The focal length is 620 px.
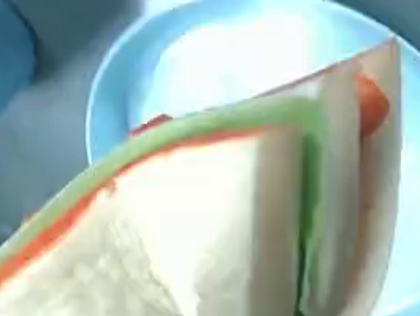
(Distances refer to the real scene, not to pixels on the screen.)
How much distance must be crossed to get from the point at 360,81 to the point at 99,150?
17.8 centimetres

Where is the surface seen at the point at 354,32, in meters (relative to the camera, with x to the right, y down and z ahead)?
(0.051, -0.045, 0.213)

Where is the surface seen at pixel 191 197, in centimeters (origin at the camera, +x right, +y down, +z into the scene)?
(-0.4, 0.8, 12.4)

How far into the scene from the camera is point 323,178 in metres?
0.121

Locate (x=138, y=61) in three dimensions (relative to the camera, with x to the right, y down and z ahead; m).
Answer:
(-0.029, -0.040, 0.259)

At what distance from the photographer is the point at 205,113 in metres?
0.135

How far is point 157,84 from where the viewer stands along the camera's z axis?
0.880 feet

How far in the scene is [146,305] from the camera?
15.0cm

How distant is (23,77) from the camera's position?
299 mm

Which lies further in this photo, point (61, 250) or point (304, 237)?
point (61, 250)

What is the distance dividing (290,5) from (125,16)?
0.082 meters

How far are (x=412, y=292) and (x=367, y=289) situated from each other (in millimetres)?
128

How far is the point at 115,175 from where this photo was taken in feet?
0.463

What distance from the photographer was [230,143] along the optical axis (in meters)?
0.116

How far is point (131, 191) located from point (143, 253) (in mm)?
16

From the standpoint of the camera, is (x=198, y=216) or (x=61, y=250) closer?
(x=198, y=216)

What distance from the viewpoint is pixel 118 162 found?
0.472 feet

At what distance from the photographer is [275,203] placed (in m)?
0.118

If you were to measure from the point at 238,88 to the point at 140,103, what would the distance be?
50mm

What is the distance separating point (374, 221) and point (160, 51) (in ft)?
0.461
